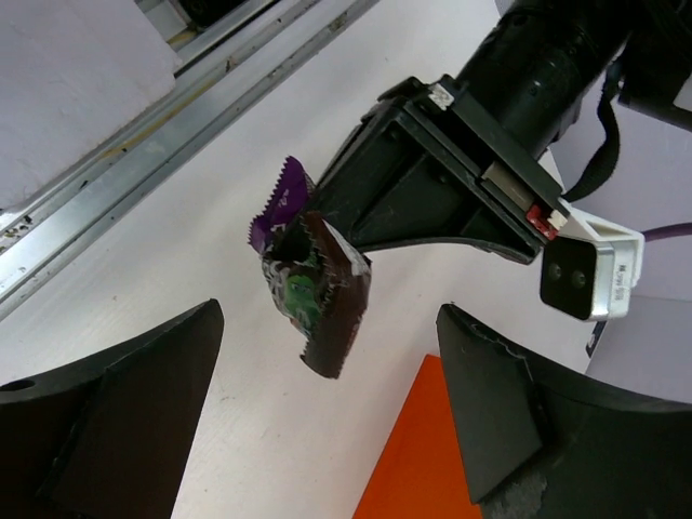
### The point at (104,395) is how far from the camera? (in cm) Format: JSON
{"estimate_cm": 7.6}

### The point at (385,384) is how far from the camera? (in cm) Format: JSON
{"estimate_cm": 45.7}

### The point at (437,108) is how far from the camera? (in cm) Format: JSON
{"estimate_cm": 16.9}

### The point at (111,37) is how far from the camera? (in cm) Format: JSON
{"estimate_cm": 27.9}

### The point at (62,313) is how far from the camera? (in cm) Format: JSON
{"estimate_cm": 27.2}

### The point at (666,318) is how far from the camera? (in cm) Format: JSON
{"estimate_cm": 74.8}

